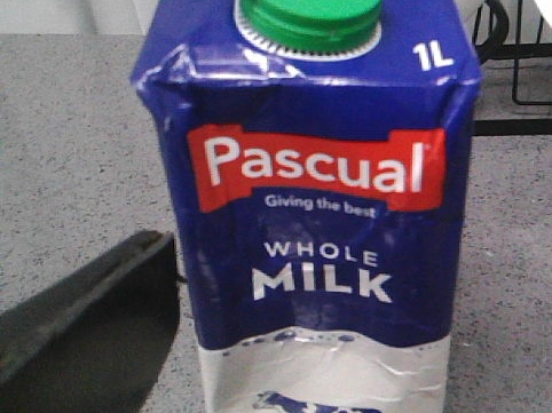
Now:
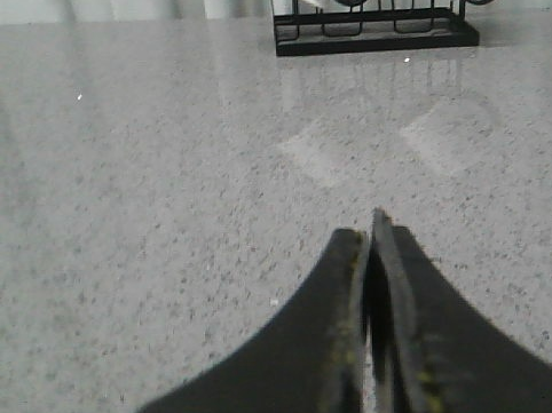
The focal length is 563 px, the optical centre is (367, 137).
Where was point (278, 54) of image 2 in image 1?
hidden
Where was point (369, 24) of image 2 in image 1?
hidden
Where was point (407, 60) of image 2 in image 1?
[532, 163]
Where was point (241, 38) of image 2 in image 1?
hidden
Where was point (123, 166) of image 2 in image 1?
out of view
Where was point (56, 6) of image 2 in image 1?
[71, 15]
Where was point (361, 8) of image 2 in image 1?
hidden
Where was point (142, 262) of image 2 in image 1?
out of view
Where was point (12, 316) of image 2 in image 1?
out of view
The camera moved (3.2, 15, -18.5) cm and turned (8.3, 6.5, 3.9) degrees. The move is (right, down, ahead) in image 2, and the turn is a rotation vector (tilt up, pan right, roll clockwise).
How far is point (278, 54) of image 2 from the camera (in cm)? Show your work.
Same point in image 1: hidden, so can't triangulate
Estimated depth ≈ 59.8 cm
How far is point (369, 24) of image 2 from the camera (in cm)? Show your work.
Same point in image 1: hidden, so can't triangulate
Estimated depth ≈ 70.5 cm
